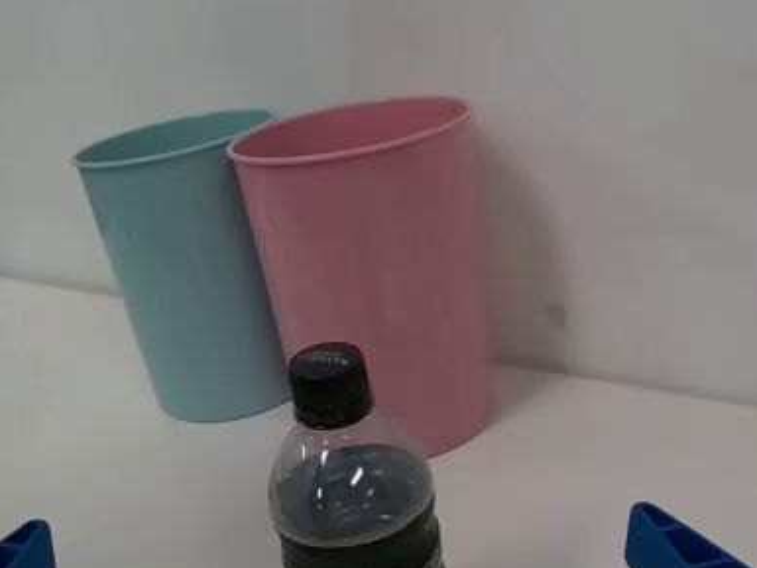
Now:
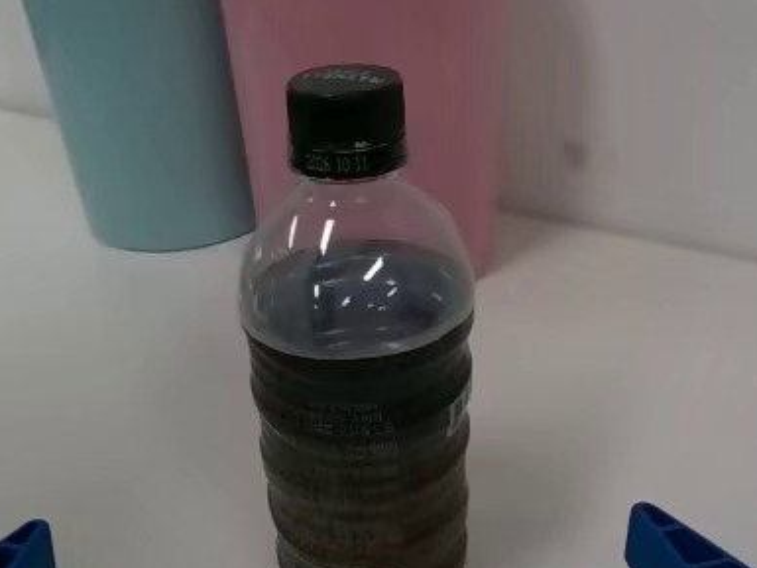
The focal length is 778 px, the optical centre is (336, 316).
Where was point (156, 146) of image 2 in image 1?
[209, 339]
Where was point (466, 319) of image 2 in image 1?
[427, 507]
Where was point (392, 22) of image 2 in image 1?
[382, 250]
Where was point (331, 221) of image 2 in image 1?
[325, 451]
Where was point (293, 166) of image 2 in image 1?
[297, 415]
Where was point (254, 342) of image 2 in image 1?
[280, 535]
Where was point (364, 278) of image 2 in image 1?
[351, 483]
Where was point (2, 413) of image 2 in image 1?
out of view
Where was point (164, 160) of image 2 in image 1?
[216, 349]
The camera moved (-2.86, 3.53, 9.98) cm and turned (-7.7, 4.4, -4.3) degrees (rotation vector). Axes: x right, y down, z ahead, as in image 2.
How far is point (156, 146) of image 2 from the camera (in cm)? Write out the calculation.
Same point in image 1: (209, 339)
Lens distortion: small
With the camera's turn undone = (209, 339) rotated by (7.7, -4.4, 4.3) degrees = (148, 222)
Parallax in y = 222 - 146 = 76 px
Pixels from centre = 222 - 316 = -94 px
Depth = (focal length * move down - pixels from centre * move ahead) / parallax = (778 * 3.53 - (-94) * 9.98) / 76 = (2746.34 - (-938.12)) / 76 = 3684.46 / 76 = 48.5 cm
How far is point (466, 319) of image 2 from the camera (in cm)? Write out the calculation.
Same point in image 1: (427, 507)
Lens distortion: small
With the camera's turn undone = (427, 507) rotated by (7.7, -4.4, 4.3) degrees = (355, 402)
Parallax in x = 355 - 466 = -111 px
Pixels from centre = 355 - 336 = 19 px
Depth = (focal length * move right - pixels from centre * move ahead) / parallax = (778 * (-2.86) - 19 * 9.98) / (-111) = (-2225.08 - 189.62) / (-111) = -2414.7 / (-111) = 21.8 cm
